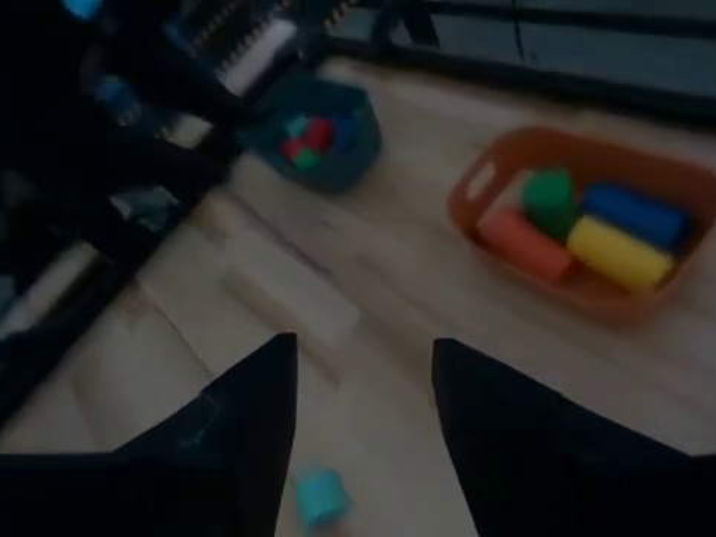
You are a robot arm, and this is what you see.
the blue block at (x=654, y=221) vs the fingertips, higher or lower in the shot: higher
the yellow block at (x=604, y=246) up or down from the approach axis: down
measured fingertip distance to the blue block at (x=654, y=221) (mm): 286
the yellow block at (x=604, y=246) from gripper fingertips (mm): 270
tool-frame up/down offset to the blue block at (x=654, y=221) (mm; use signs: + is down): 22
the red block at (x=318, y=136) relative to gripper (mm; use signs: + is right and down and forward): (-18, -9, 429)
